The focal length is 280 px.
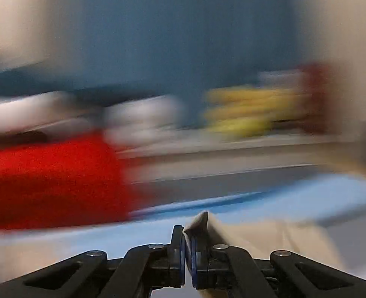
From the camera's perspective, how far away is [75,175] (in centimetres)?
65.5

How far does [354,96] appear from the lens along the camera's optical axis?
1.151 meters

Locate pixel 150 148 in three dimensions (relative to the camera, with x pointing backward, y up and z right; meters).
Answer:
(-1.194, 0.002, -0.137)

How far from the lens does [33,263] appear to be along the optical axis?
19.01 inches

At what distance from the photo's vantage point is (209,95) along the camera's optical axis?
183.2cm

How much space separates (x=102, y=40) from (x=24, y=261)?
5.290ft

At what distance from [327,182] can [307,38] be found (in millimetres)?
1454

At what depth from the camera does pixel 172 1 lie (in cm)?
175.1

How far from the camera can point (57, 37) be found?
1330 mm

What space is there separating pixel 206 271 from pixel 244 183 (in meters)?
0.992

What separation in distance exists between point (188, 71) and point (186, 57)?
92 mm

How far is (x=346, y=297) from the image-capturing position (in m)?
0.055

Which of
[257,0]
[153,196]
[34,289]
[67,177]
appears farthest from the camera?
[257,0]

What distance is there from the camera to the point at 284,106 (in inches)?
49.70

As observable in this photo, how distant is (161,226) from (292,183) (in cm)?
56.2

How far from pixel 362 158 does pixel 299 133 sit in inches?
13.62

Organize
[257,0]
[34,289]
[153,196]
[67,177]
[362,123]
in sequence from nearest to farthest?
[34,289] < [67,177] < [153,196] < [362,123] < [257,0]

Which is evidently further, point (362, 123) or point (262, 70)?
point (262, 70)

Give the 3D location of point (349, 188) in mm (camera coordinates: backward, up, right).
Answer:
(-740, -114, 502)

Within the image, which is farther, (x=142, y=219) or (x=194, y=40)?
(x=194, y=40)

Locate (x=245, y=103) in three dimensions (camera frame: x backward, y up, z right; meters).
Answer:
(-1.357, 0.228, 0.304)

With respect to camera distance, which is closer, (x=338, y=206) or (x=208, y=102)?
(x=338, y=206)

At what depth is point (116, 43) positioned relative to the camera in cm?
177.4
